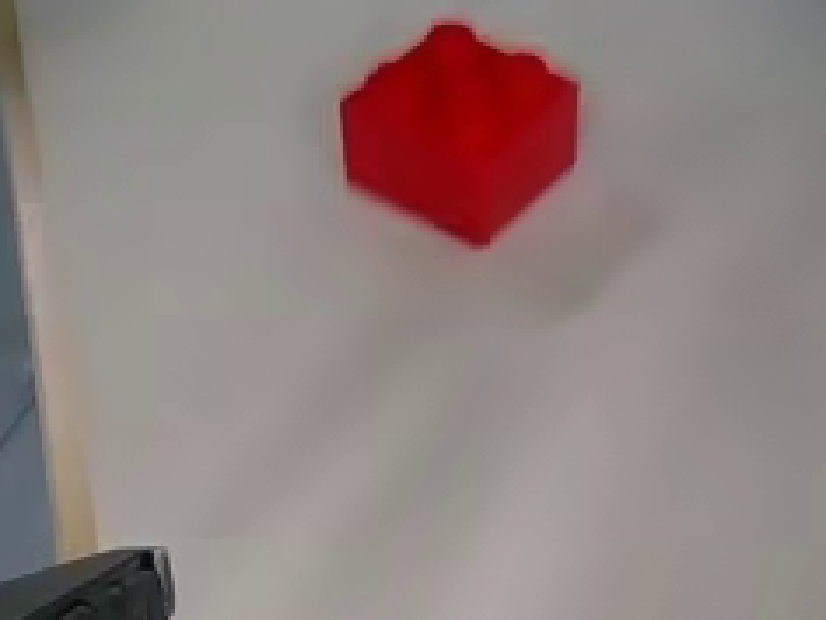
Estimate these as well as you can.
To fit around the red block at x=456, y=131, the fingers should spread 4.0 centimetres.
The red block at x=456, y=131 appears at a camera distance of 24.7 centimetres.
